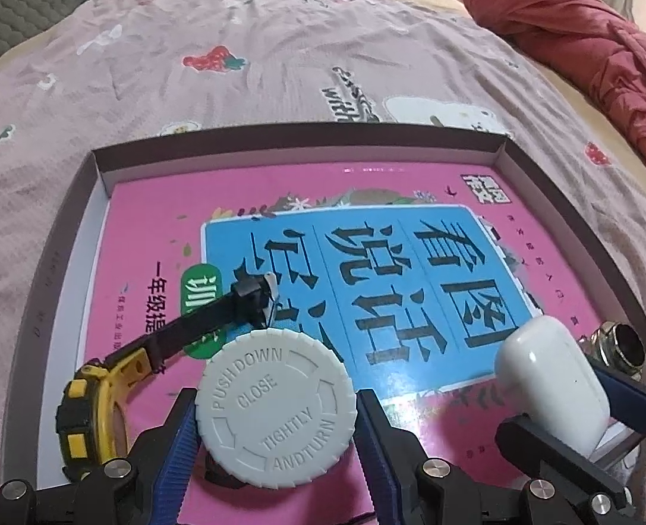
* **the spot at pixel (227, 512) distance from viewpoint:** 10.1 cm
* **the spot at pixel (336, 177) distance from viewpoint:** 23.1 cm
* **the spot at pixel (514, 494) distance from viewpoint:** 6.7 cm
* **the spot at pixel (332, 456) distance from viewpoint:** 9.4 cm
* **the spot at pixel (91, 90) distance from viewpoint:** 30.0 cm
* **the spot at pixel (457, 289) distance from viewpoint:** 18.1 cm
